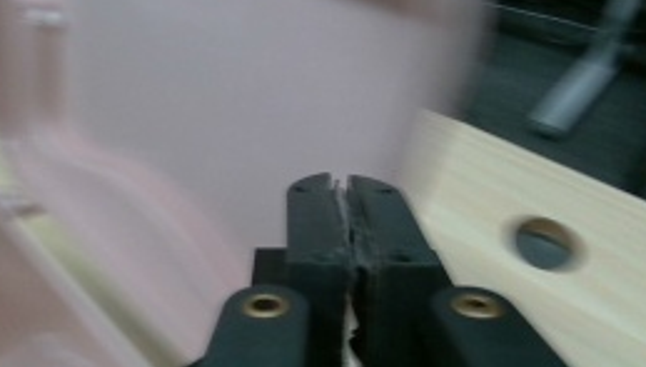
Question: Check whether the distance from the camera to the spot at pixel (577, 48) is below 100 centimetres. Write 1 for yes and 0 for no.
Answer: 0

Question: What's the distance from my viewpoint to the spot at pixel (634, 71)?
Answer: 161.3 centimetres

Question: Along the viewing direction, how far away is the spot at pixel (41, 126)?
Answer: 27.2 centimetres

